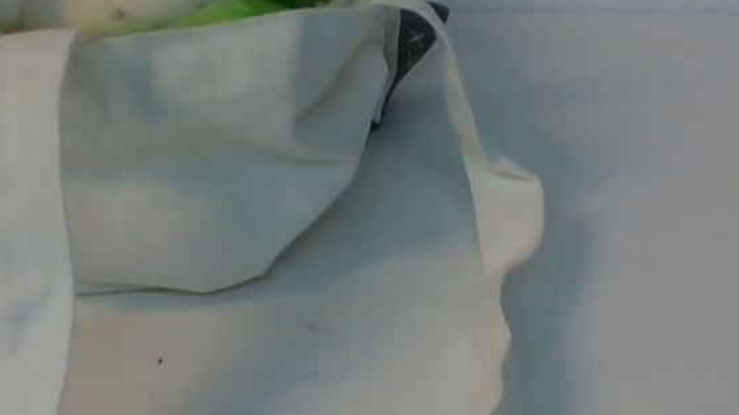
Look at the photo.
- What's the camera depth reading for the surface at (692, 228)?
- 0.438 m
- How far into the scene is the surface at (422, 71), counting from the camera?
- 0.532 m
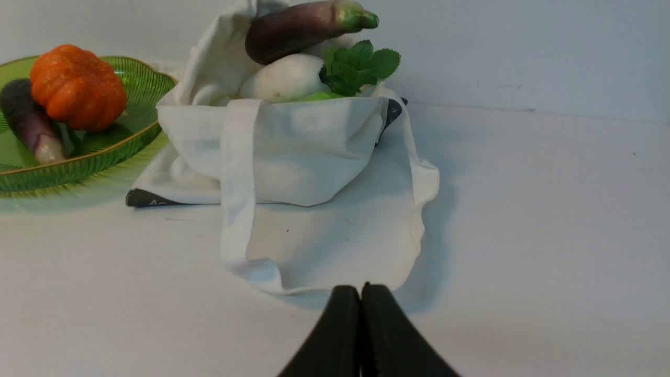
- What's the camera depth reading for the surface at (660, 277)?
- 0.350 m
- How far into the scene is the surface at (181, 286), counting from the camera?
- 0.324 m
